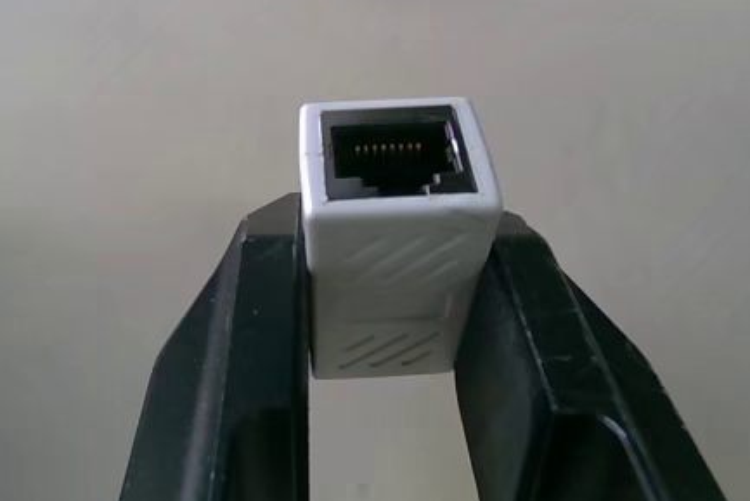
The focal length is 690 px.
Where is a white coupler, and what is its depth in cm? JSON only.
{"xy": [397, 231], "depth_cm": 7.3}
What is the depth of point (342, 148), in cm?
8.1
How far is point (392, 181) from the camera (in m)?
0.082
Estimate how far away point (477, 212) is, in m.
0.072
